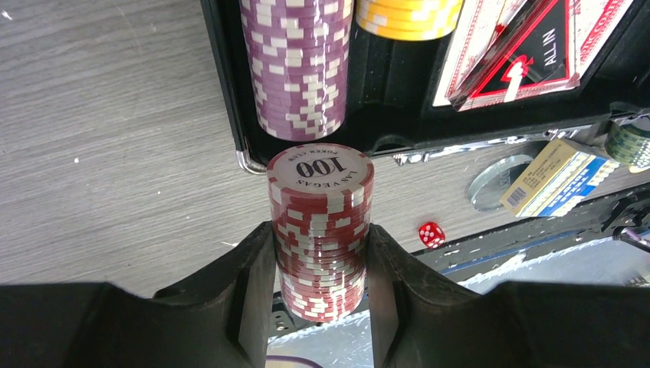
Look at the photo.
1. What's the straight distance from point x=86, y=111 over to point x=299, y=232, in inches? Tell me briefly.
The distance is about 4.9 inches.
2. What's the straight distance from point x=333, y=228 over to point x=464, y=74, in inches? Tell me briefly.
The distance is about 4.3 inches.
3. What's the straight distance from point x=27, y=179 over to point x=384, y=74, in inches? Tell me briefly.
The distance is about 7.8 inches.
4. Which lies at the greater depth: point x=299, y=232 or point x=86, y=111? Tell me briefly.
The farther one is point x=86, y=111.
